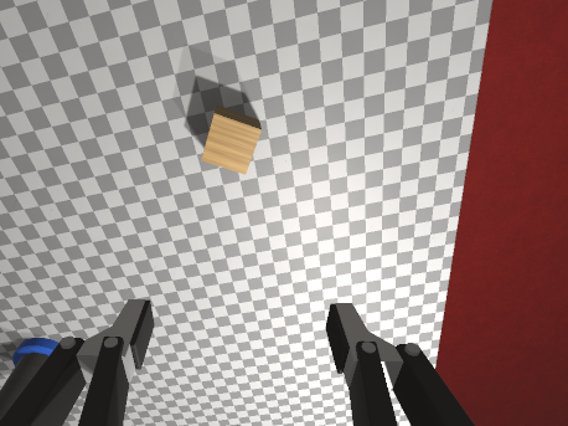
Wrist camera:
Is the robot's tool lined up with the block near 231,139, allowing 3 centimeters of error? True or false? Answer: True.
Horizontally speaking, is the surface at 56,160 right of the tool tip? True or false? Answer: False.
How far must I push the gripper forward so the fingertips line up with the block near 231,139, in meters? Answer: About 0.239 meters.
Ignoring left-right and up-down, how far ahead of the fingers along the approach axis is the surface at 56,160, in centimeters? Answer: About 27.8 centimeters.
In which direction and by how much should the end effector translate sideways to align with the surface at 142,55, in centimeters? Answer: Left by 10.0 centimeters.
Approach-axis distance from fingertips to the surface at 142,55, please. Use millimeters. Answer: About 280 millimeters.
